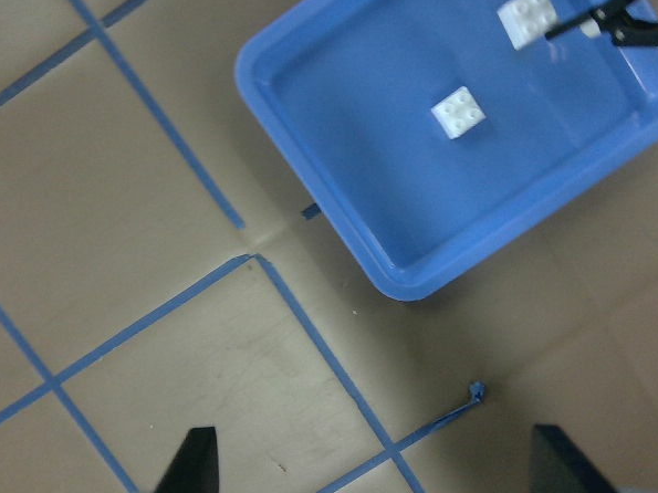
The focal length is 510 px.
### From this vantage point, how far off is pixel (75, 409)?
(A) 87.9cm
(B) 50.2cm
(C) 153.9cm
(D) 269.4cm
B

### Estimate the camera's range to pixel (355, 252).
(A) 66.2cm
(B) 45.2cm
B

### Estimate the camera's range to pixel (221, 381).
(A) 82.6cm
(B) 49.9cm
B

